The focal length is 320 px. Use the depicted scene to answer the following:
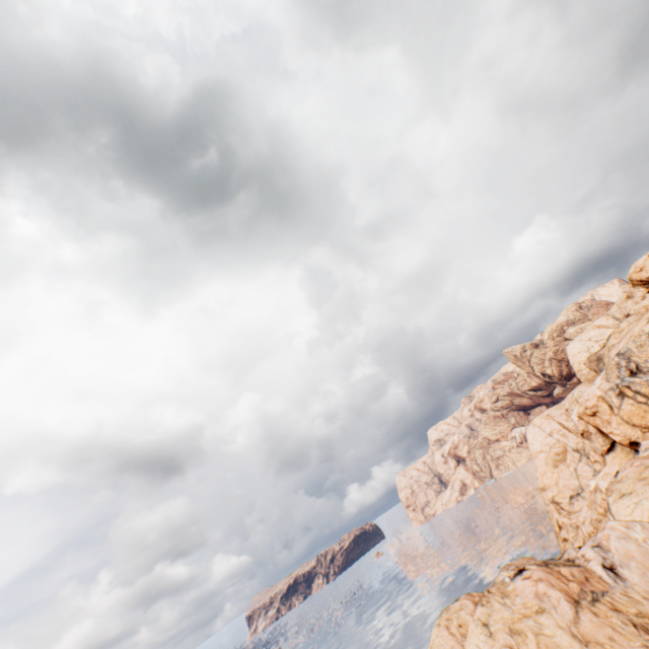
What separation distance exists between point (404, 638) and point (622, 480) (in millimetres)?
65967

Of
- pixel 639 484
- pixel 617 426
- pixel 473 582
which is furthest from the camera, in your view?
pixel 473 582

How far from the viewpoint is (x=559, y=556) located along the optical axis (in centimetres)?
2430

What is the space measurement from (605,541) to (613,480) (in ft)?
34.6

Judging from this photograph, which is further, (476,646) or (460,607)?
(460,607)

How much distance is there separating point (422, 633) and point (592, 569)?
6409 centimetres

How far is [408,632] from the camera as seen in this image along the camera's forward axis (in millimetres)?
69375

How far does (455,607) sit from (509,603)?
28476 mm

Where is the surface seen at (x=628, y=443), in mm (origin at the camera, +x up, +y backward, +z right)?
(-16753, -45625, 42702)

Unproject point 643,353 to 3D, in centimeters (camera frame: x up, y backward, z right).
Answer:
(-390, -4375, 4300)

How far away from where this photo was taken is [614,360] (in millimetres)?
47125

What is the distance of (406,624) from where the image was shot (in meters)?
73.6

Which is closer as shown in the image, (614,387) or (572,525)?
(614,387)

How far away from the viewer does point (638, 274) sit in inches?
2382

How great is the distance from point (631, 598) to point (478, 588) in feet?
211

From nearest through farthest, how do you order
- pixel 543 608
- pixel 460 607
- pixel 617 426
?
pixel 543 608 → pixel 460 607 → pixel 617 426

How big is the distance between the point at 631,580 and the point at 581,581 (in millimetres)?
2735

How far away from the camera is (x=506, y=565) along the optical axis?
6481 cm

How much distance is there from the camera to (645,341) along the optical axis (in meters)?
43.5

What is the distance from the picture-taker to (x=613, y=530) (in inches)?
899

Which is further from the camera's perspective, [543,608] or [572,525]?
[572,525]

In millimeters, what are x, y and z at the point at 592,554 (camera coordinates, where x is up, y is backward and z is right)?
(-15417, -21781, 18004)

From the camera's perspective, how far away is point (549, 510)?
216ft
